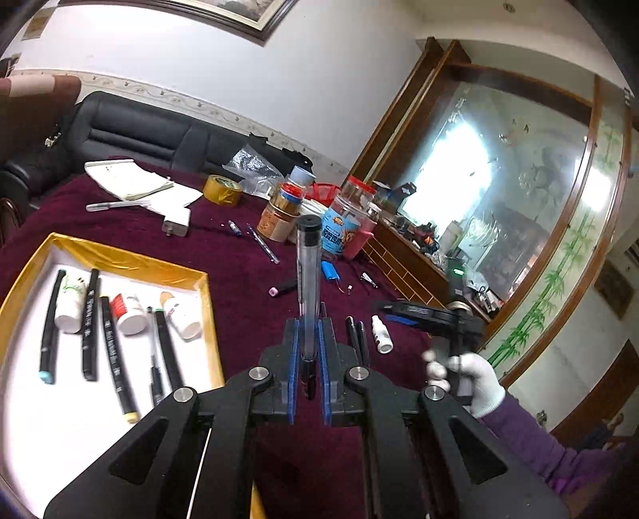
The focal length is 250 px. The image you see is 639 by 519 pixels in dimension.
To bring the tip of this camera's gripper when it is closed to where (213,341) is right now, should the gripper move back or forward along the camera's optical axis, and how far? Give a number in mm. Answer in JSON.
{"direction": "forward", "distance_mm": 87}

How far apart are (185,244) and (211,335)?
0.225 m

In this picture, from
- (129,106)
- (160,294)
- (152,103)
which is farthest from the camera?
(152,103)

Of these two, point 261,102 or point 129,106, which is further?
point 261,102

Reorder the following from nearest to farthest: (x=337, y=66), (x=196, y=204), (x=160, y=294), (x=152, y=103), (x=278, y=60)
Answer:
(x=160, y=294) < (x=196, y=204) < (x=152, y=103) < (x=278, y=60) < (x=337, y=66)

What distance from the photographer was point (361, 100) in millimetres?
1672

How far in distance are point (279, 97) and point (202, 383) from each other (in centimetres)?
182.0

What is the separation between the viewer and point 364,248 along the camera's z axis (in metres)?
1.517

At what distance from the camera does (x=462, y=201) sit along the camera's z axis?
47.95 inches

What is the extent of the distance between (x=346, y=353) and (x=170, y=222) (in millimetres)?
397

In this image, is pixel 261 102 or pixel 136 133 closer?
pixel 136 133

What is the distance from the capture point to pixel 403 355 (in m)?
0.457

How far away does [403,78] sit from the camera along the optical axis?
162.9 cm

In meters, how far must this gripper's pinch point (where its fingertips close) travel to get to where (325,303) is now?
0.351

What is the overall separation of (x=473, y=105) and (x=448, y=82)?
1.129 ft

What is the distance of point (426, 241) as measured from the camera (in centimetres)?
122.7

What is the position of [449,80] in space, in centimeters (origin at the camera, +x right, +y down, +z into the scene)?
(109.7, -141.1, 126.3)

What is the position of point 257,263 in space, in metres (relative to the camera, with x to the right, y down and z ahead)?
(-0.096, 0.002, 0.468)

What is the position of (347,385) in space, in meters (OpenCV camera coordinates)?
(0.014, 0.042, 0.076)

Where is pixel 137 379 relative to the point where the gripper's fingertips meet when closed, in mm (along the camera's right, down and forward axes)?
(-156, 74, 38)

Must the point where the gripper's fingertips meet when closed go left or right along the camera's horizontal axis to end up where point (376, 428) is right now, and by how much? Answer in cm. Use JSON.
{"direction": "right", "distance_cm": 1.8}

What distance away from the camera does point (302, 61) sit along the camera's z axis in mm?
1338

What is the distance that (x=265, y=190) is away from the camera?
1326mm

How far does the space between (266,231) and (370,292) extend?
1.021 feet

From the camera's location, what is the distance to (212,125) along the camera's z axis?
1.333 meters

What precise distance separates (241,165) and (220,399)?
1498mm
